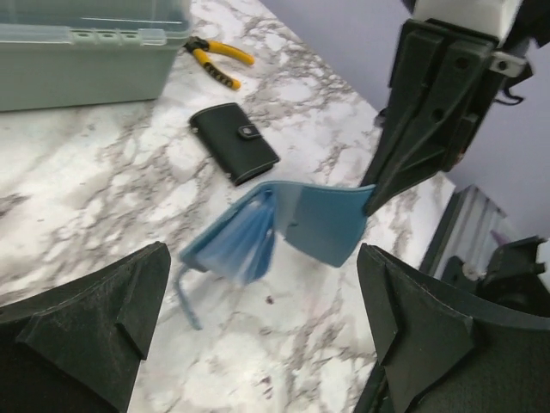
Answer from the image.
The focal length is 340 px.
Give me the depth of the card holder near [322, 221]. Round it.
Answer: About 0.25 meters.
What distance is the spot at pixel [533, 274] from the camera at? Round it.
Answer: 0.35 meters from the camera.
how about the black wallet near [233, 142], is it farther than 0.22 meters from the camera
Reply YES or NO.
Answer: YES.
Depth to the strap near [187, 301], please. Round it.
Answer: 0.33 meters from the camera.
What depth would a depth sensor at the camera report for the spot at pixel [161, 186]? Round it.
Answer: The camera is 0.38 meters from the spot at pixel [161, 186].
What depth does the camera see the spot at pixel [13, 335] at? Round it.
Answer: It's 0.06 meters away.
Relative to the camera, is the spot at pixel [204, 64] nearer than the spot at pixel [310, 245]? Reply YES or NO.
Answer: NO.
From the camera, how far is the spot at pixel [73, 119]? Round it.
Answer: Roughly 0.37 meters from the viewpoint.
